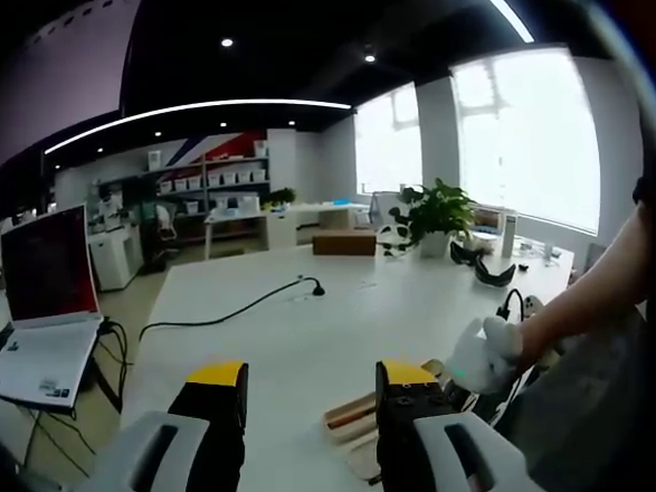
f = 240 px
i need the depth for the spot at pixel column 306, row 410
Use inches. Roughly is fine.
~12 in
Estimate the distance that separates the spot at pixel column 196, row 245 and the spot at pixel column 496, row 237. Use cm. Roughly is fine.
~610 cm
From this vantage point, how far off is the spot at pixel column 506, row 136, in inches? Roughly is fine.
~85 in
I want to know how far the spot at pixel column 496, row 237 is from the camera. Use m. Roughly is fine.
~1.10 m
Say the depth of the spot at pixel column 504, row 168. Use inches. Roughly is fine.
~92 in
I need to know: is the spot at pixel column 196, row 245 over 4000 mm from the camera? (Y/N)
Y
